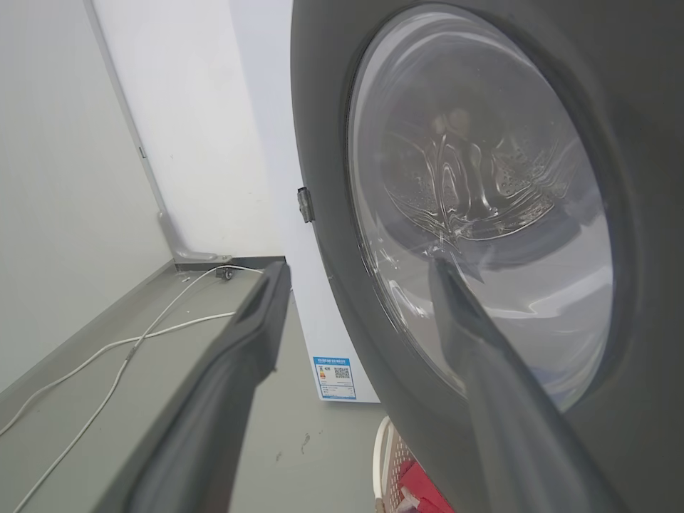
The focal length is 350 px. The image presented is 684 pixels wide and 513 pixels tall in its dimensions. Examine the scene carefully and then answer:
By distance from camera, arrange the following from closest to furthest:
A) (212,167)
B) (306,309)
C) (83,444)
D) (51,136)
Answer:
(306,309) → (83,444) → (51,136) → (212,167)

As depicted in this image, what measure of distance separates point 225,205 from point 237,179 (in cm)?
11.3

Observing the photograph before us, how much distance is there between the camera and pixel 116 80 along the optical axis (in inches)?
42.35

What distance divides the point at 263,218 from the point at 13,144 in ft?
2.082

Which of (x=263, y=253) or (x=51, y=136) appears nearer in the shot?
(x=51, y=136)

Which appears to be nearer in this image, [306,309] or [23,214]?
[306,309]

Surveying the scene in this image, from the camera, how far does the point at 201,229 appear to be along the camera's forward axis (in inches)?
51.00

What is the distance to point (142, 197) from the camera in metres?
1.195

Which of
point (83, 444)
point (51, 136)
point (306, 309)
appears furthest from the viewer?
point (51, 136)

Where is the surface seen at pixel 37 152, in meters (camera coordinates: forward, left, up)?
(0.879, 0.738, 0.252)

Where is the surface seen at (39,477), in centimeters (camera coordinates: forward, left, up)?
(70.2, 58.5, -42.9)

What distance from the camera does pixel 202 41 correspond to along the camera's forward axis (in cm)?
97.3

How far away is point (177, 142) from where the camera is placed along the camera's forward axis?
114.5 centimetres

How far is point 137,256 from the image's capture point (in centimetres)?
118.3

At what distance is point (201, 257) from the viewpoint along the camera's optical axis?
1.321 m

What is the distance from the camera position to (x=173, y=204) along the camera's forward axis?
1.265 m

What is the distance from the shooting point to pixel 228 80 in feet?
3.314

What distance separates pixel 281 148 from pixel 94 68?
0.912 meters

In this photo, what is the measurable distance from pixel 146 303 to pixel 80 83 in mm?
679

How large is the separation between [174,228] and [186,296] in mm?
262

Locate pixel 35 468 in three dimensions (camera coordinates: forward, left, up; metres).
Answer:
(0.722, 0.608, -0.422)

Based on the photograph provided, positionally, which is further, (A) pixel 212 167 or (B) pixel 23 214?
(A) pixel 212 167

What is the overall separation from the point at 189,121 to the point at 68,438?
873 mm
